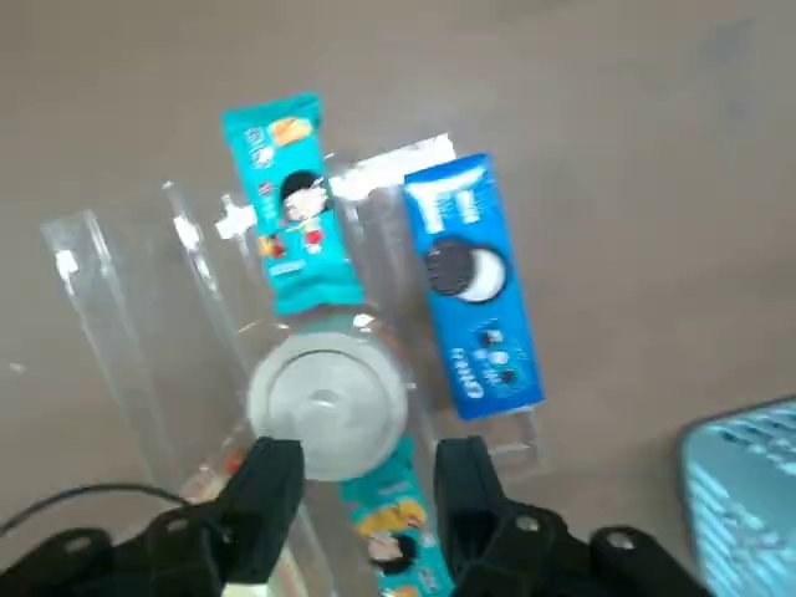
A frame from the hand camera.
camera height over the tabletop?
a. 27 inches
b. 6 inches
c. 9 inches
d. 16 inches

d.

